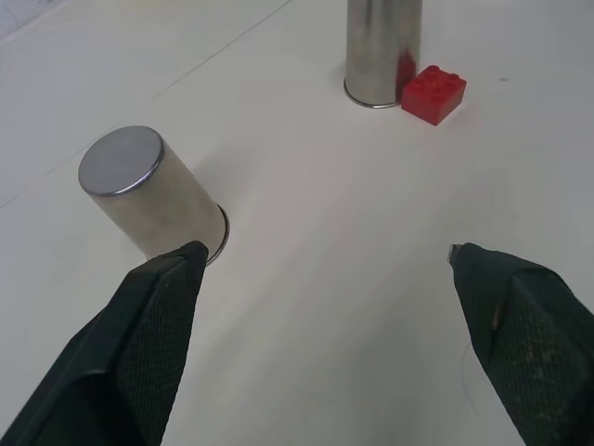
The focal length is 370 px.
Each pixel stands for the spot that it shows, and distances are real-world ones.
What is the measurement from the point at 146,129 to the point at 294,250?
107 mm

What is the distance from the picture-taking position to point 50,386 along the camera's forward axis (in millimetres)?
55

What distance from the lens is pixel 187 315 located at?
8.6 centimetres

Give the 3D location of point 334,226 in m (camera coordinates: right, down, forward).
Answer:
(0.023, 0.001, 0.227)

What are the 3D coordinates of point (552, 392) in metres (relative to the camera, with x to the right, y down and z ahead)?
(0.044, 0.029, 0.062)

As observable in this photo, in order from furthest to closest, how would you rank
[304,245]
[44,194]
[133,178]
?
[44,194] > [304,245] > [133,178]

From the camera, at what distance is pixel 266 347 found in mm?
194

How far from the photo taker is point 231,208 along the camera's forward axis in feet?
0.816

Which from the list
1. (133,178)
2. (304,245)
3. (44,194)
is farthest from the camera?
(44,194)

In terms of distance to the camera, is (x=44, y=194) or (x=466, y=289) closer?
(x=466, y=289)

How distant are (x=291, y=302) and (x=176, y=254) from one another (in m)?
0.124

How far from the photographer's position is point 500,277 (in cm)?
7.4

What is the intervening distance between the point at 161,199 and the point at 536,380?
17.1 cm

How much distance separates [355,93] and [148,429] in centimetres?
26.2

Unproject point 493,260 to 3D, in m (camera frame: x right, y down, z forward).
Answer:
(0.043, 0.008, 0.080)

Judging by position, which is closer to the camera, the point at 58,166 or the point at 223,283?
the point at 223,283

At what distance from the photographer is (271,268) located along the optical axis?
0.221m

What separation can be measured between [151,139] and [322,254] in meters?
0.113

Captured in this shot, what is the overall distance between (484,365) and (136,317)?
73mm

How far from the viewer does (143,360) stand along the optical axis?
0.062 m

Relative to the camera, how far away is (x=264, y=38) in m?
0.345

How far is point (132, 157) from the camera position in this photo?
181mm
